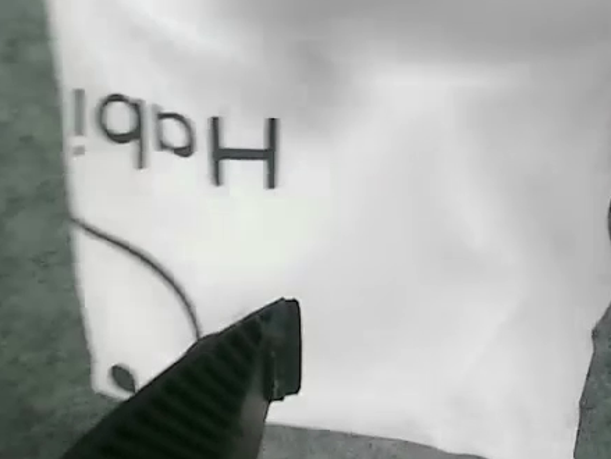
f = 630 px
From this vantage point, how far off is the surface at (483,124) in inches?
6.4 in from the camera.
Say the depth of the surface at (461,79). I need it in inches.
About 6.3 in from the camera.
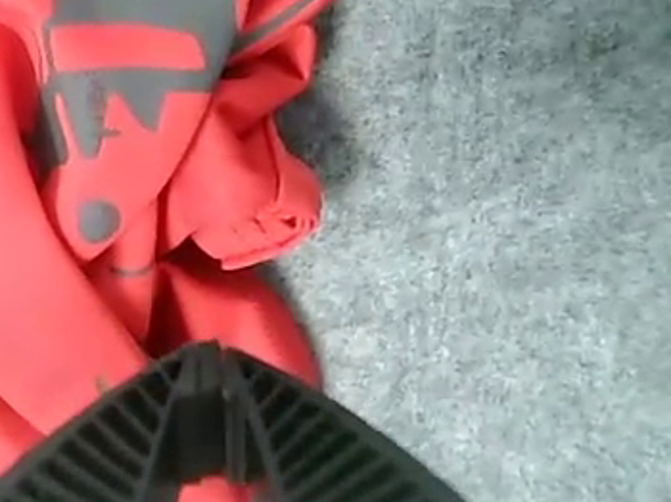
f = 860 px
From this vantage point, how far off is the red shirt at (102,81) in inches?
6.7 in from the camera.
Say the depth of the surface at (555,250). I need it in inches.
About 9.1 in from the camera.
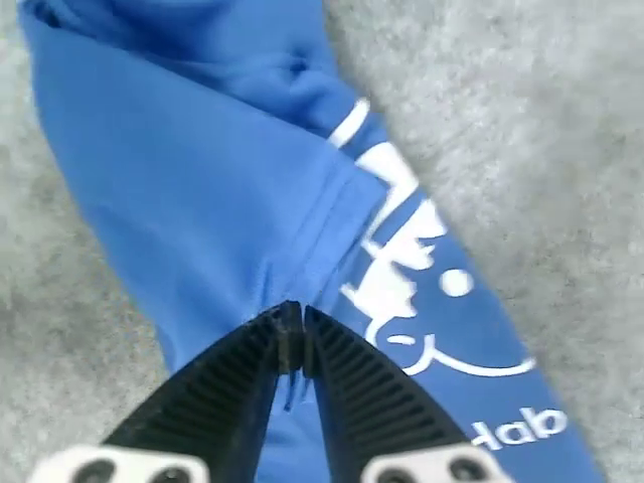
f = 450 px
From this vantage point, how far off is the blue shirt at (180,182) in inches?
5.9 in from the camera.
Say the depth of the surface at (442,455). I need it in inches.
About 3.0 in from the camera.
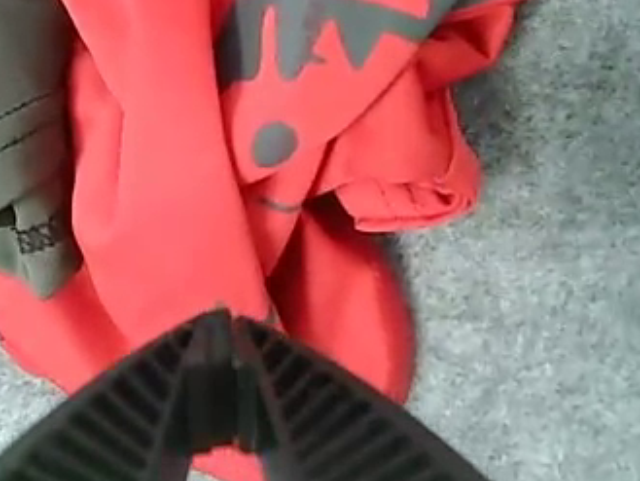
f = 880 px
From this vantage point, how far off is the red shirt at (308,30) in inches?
6.6 in from the camera.
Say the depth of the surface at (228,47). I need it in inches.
About 7.3 in from the camera.
